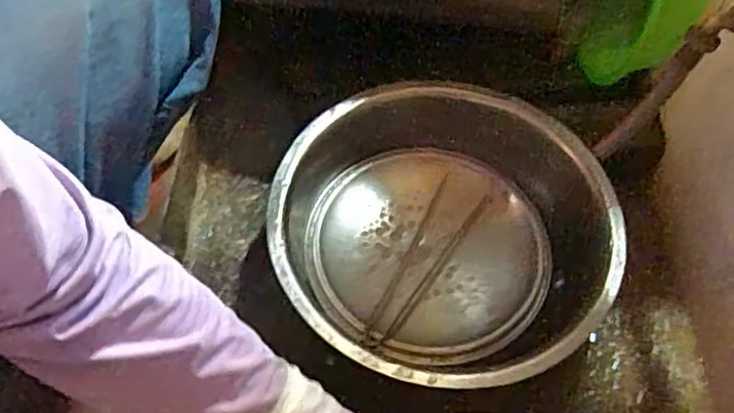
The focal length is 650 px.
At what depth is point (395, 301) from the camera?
827mm

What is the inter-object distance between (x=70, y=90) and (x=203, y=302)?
0.182m

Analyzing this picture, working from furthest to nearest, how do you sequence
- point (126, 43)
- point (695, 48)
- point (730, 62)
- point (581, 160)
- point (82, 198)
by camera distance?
point (581, 160) > point (730, 62) > point (695, 48) > point (126, 43) > point (82, 198)

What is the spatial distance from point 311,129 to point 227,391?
17.54 inches

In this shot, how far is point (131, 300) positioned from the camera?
386 mm

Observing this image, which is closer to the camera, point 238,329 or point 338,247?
point 238,329

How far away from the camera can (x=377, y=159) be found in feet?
2.975

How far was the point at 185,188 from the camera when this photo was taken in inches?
34.04

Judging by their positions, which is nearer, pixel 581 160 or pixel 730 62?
pixel 730 62

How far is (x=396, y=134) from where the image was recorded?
36.01 inches

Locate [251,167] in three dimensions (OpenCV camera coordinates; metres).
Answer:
(-0.164, -0.056, 0.925)

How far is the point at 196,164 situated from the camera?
893 millimetres

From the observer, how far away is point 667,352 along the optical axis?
31.25 inches

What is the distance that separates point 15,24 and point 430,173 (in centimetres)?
57.5

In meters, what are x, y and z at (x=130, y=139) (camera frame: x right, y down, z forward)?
(-0.176, -0.050, 0.483)

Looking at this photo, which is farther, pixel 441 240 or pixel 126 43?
pixel 441 240

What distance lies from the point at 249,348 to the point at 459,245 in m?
0.479

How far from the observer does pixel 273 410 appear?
17.34 inches

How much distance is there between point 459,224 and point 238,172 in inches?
12.60

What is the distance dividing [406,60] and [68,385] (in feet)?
2.080

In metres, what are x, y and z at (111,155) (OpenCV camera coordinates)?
(-0.188, -0.038, 0.479)

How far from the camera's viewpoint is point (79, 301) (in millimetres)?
367

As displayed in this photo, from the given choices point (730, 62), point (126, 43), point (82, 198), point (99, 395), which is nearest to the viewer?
point (82, 198)
